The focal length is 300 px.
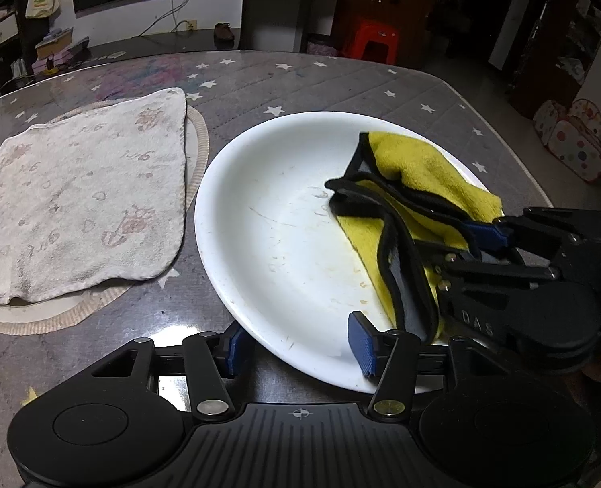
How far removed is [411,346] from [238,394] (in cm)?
10.1

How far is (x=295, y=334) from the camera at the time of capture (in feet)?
0.46

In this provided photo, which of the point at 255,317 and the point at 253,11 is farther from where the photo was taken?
the point at 253,11

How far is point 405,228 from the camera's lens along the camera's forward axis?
6.62 inches

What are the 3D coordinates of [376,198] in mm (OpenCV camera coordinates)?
(48, -29, 185)

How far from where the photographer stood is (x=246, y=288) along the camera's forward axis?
146mm

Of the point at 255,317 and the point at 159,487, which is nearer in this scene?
the point at 159,487

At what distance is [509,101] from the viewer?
2.68 m

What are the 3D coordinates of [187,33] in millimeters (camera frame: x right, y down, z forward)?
(-788, -1465, 1603)

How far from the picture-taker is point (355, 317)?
0.14 m

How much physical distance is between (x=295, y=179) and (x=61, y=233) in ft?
0.67

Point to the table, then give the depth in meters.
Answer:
[303, 82], 0.381 meters

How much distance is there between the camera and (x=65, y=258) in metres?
0.18

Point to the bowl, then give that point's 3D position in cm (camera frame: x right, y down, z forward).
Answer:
[262, 210], at (-2.7, -2.4, 21.5)

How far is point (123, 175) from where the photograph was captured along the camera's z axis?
9.23 inches

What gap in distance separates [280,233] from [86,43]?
2.57 meters

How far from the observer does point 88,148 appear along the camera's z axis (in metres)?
0.25

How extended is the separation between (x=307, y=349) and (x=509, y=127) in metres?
3.04

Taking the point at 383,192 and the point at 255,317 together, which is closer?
the point at 255,317
